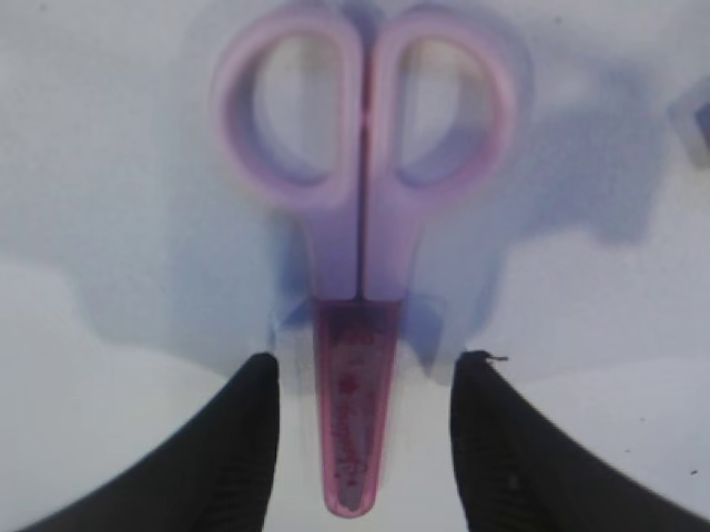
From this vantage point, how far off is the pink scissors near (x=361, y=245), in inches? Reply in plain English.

From the viewpoint of this photo, the pink scissors near (x=361, y=245) is 4.3 in away.

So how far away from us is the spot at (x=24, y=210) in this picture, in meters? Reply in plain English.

Looking through the camera, the spot at (x=24, y=210) is about 0.107 m away.

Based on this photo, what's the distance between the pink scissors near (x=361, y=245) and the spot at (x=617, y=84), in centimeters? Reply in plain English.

A string stretched from the pink scissors near (x=361, y=245) to the spot at (x=617, y=84) would measure 5.5 cm.

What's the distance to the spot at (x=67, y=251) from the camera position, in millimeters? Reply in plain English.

The z-distance from the camera to the spot at (x=67, y=251) is 111 mm.

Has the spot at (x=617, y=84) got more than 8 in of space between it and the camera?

No

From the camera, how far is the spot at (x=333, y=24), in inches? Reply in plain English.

In this image, the depth of the spot at (x=333, y=24) is roughly 3.6 in.

